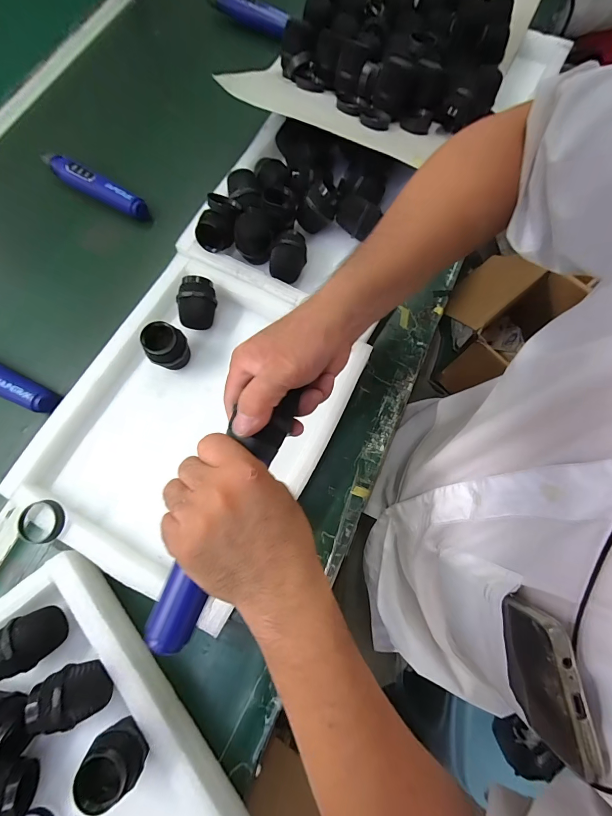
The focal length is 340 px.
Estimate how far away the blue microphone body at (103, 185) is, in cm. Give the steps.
Endpoints: (42, 157), (151, 215)
Physical size ≈ 19.3 cm
Size in pixels = √((151 - 42)² + (215 - 157)²) = 123 px
Distance = focal length · physical size / size in pixels = 340 · 19.3 / 123 = 53.3 cm
